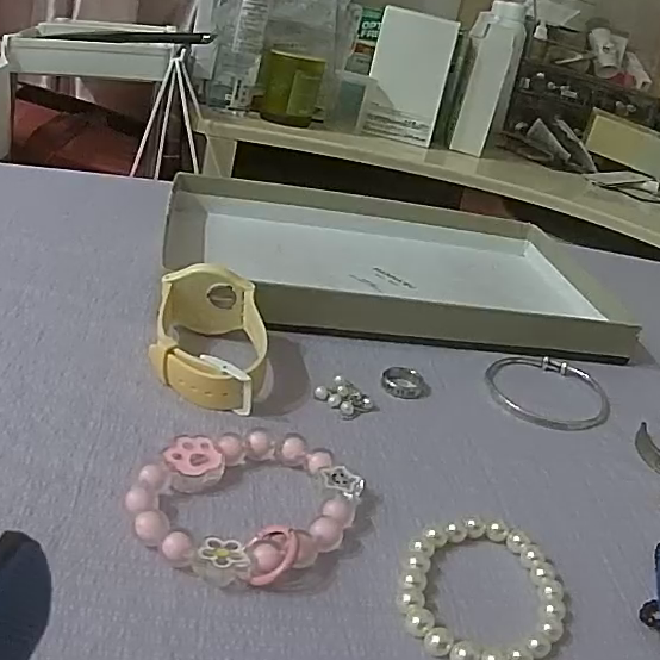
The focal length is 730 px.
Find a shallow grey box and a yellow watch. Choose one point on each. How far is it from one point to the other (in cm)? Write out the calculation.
Shallow grey box: pixel (324, 260), depth ≈ 50.6 cm
Yellow watch: pixel (205, 297), depth ≈ 36.3 cm
Offset in the image plane ≈ 6.3 cm
Depth offset = 50.6 - 36.3 = 14.3 cm
Straight-line distance = √(offset in the image plane² + depth offset²) = √(6.3² + 14.3²) = 15.6 cm
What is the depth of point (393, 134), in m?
1.020
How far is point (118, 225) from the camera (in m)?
0.493
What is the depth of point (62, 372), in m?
0.317
